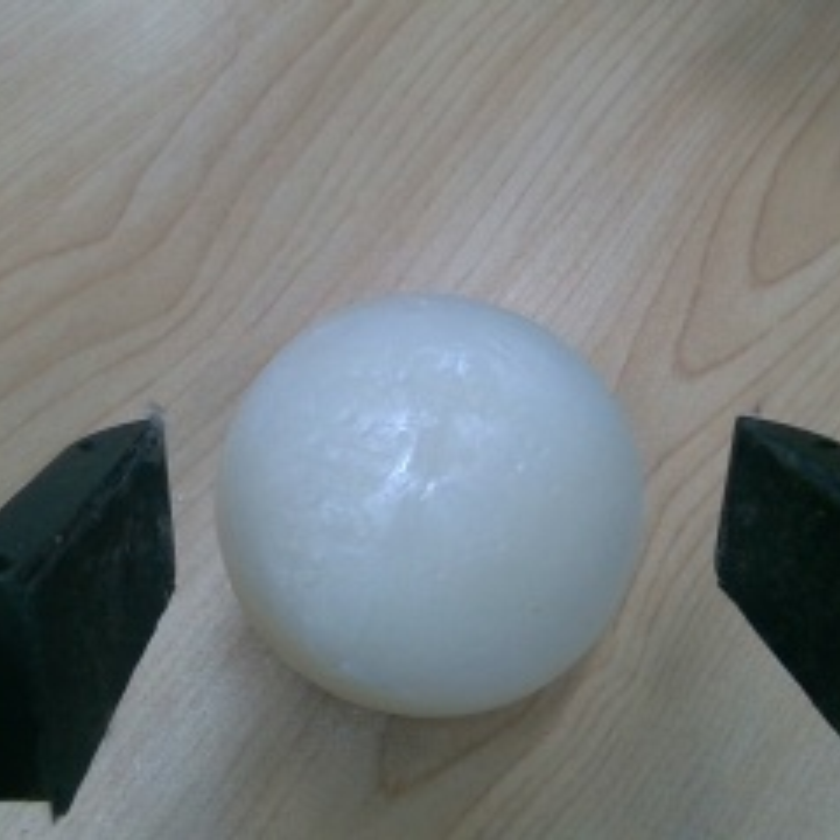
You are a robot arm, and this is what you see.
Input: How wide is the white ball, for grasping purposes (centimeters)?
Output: 6.2 cm
